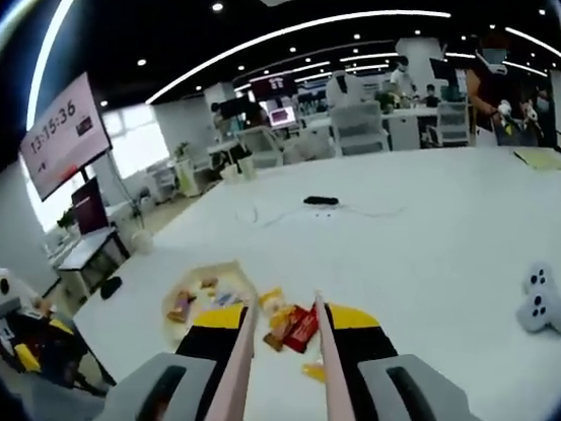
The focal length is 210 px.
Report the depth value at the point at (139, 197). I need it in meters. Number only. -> 4.24
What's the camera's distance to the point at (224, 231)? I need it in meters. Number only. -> 0.67
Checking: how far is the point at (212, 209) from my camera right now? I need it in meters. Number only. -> 0.89
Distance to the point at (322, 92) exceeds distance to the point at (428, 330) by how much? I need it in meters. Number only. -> 4.84
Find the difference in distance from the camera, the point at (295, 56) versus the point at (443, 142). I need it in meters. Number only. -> 2.81
